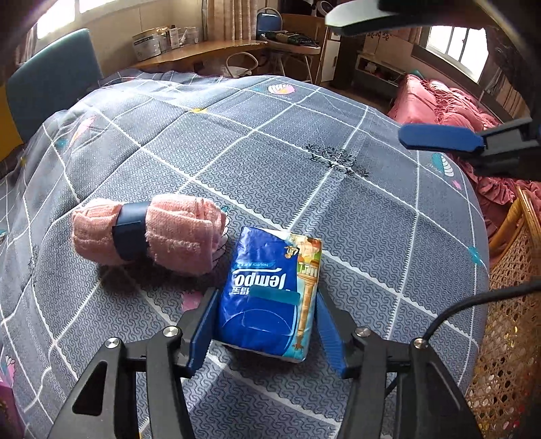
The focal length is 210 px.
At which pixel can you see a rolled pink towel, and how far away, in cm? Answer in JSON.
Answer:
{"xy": [183, 233], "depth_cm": 11.9}

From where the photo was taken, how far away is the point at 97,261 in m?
0.12

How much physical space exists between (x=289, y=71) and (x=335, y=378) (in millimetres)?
1957

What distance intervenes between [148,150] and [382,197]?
27.5 centimetres

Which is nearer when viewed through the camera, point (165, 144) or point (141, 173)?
point (141, 173)

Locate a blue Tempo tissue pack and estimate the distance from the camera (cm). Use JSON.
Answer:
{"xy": [266, 304], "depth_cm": 10.1}

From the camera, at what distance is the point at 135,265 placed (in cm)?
14.4

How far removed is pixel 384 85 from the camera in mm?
1494

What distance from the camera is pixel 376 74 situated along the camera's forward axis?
1.44m

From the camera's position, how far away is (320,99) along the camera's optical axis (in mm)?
311

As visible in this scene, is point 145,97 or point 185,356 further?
point 145,97

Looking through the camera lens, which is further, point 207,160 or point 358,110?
point 358,110

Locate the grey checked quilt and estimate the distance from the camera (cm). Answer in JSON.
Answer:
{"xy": [303, 152], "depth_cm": 21.9}

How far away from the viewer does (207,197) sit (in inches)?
7.09

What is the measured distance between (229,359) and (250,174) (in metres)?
0.16

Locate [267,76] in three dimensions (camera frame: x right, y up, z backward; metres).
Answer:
(0.004, 0.365, -0.374)

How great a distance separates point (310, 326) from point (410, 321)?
9.6 cm

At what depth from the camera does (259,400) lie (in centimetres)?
9.9

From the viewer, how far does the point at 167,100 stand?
27.5 cm

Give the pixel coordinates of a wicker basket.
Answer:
(507, 304)

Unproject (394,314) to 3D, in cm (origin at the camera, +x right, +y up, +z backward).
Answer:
(9.8, -6.0, -12.8)

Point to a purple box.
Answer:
[4,405]
